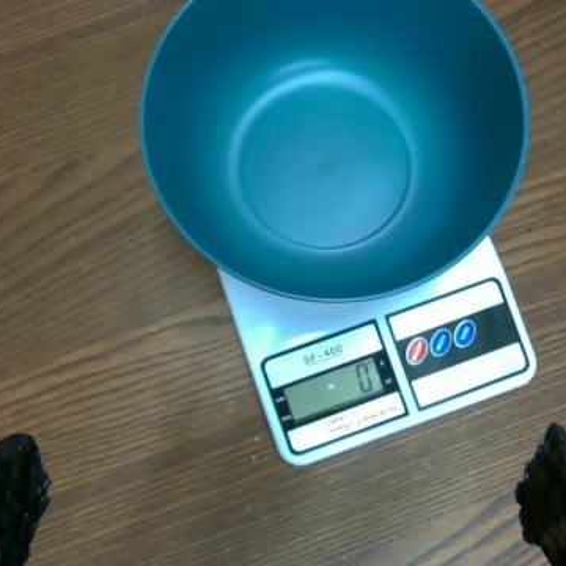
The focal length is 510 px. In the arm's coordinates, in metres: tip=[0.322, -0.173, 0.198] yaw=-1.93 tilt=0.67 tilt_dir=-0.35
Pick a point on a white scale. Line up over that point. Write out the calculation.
White scale: pixel (367, 367)
Spot straight below the gripper: (291, 418)
Gap right in the picture ~ 0.042 m
Gap up in the picture ~ 0.028 m
Picture right, in the arm's axes = (cos(yaw), sin(yaw)) = (cos(-1.93), sin(-1.93)) = (-0.352, -0.936)
Picture up, in the arm's axes = (-sin(yaw), cos(yaw)) = (0.936, -0.352)
Move = gap right * picture right + gap up * picture up = 0.042 * (-0.352, -0.936) + 0.028 * (0.936, -0.352) = (0.011, -0.049) m
Target = tip + move = (0.322, -0.173) + (0.011, -0.049) = (0.333, -0.222) m
Distance to move = sqrt(0.011**2 + (-0.049)**2) = 0.050 m
Lined up to begin with (within 0.02 m)? 0.050 >= 0.02, so no
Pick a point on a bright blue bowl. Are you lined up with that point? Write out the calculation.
Bright blue bowl: pixel (335, 112)
Spot straight below the gripper: (291, 418)
Gap right in the picture ~ 0.022 m
Gap up in the picture ~ 0.169 m
Picture right, in the arm's axes = (cos(yaw), sin(yaw)) = (cos(-1.93), sin(-1.93)) = (-0.352, -0.936)
Picture up, in the arm's axes = (-sin(yaw), cos(yaw)) = (0.936, -0.352)
Move = gap right * picture right + gap up * picture up = 0.022 * (-0.352, -0.936) + 0.169 * (0.936, -0.352) = (0.150, -0.080) m
Target = tip + move = (0.322, -0.173) + (0.150, -0.080) = (0.472, -0.253) m
Distance to move = sqrt(0.150**2 + (-0.080)**2) = 0.170 m
Lined up (within 0.02 m)? 0.170 >= 0.02, so no
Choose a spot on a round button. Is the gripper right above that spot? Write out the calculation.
Round button: pixel (466, 332)
Spot straight below the gripper: (291, 418)
Gap right in the picture ~ 0.096 m
Gap up in the picture ~ 0.048 m
Picture right, in the arm's axes = (cos(yaw), sin(yaw)) = (cos(-1.93), sin(-1.93)) = (-0.352, -0.936)
Picture up, in the arm's axes = (-sin(yaw), cos(yaw)) = (0.936, -0.352)
Move = gap right * picture right + gap up * picture up = 0.096 * (-0.352, -0.936) + 0.048 * (0.936, -0.352) = (0.011, -0.107) m
Target = tip + move = (0.322, -0.173) + (0.011, -0.107) = (0.333, -0.280) m
Distance to move = sqrt(0.011**2 + (-0.107)**2) = 0.108 m
Lined up (within 0.02 m)? 0.108 >= 0.02, so no
